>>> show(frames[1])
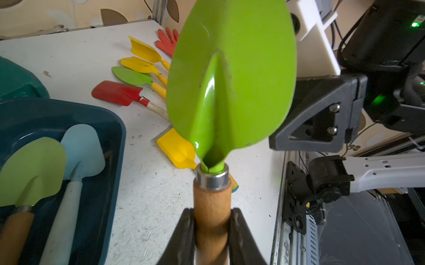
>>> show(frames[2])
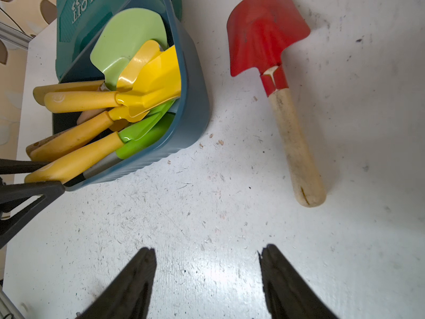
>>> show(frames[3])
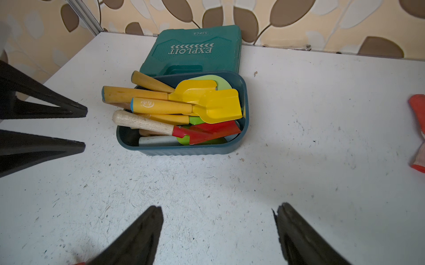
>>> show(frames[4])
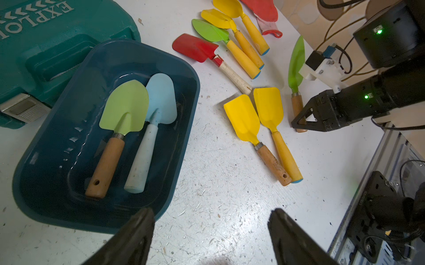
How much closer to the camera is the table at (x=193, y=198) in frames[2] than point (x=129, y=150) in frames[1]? 9.2 cm
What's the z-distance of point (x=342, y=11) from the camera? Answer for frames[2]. 15.5 cm
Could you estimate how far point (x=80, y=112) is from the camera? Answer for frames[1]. 25.0 cm
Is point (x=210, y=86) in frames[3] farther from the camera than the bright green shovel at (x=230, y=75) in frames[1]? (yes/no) yes
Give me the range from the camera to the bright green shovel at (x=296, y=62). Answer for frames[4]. 32.8 cm
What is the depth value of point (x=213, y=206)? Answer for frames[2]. 19.9 cm
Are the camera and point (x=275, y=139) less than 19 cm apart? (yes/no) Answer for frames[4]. no
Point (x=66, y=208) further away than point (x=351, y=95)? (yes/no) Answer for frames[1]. yes
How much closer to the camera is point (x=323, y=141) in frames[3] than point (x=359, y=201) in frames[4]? 6.3 cm
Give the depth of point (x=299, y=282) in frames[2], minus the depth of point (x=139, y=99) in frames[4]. -19.5 cm
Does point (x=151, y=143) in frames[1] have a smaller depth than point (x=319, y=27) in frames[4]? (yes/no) yes
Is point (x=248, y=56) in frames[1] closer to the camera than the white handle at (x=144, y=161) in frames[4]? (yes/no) yes
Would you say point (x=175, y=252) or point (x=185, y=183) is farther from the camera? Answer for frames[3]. point (x=185, y=183)
